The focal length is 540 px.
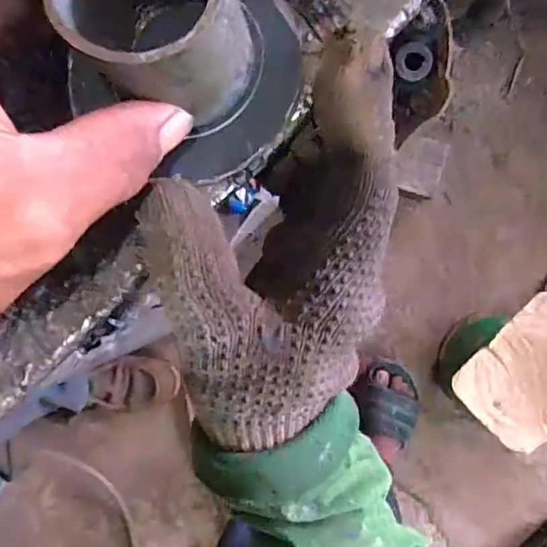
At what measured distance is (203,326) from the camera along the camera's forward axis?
185 mm

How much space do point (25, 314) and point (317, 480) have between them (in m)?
0.135

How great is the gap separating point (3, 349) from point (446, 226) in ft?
3.195

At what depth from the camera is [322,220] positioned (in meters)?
0.186

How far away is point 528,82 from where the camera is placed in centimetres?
98.5

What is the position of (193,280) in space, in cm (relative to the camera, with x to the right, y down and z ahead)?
(-2.6, 0.2, 17.7)

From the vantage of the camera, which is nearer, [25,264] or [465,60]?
[25,264]

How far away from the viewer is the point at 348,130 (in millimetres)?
178

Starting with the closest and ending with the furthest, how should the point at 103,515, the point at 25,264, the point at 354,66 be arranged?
the point at 25,264 → the point at 354,66 → the point at 103,515

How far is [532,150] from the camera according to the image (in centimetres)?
100.9

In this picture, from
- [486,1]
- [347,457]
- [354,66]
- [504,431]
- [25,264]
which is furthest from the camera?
[486,1]

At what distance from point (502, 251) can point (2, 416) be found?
1.012 meters

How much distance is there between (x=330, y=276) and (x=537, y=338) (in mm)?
792

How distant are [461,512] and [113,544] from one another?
730 millimetres

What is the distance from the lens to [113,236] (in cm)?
19.6

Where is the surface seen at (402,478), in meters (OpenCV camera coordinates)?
(0.260, 0.413, 1.084)

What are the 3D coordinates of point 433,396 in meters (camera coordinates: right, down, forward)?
(0.318, 0.243, 1.066)

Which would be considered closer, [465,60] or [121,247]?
[121,247]

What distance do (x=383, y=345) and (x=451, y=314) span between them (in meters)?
0.147

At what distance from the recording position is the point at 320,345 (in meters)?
0.193

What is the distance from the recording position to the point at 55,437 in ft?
3.753

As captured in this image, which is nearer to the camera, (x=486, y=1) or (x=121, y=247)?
(x=121, y=247)

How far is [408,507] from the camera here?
107.9 centimetres
